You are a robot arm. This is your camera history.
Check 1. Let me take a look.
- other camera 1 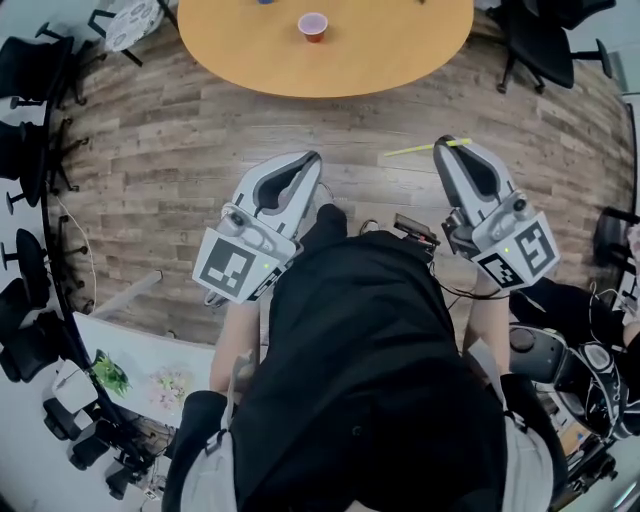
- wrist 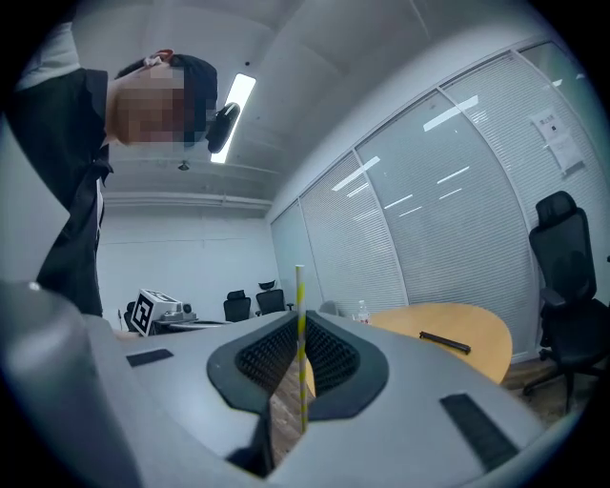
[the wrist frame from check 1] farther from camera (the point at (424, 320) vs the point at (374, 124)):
the point at (374, 124)
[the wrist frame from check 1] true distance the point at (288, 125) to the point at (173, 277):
3.34 m
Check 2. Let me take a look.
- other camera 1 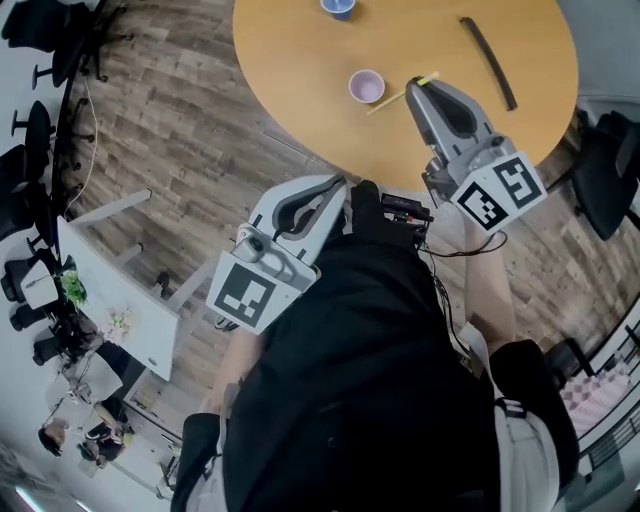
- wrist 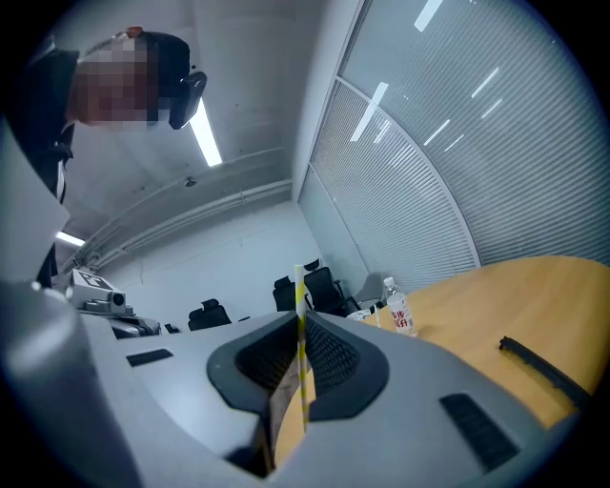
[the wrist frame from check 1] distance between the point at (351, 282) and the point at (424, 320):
0.94 m
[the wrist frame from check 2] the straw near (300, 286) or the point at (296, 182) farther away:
the point at (296, 182)
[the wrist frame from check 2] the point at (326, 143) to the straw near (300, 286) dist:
1.69 m
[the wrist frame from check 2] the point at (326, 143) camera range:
1.37 m
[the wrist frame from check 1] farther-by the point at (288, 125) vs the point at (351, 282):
0.56 m
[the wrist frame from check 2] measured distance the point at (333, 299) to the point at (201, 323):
2.35 m
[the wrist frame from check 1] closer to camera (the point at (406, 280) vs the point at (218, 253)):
the point at (406, 280)
